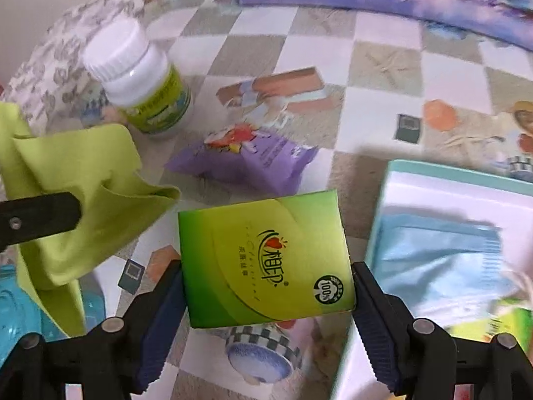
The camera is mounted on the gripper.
Estimate the camera's range to the green tissue pack at [267, 262]. Round it.
4 inches.
5 inches of clearance, enough for the green tissue pack at [267, 262]? Yes or no?
Yes.
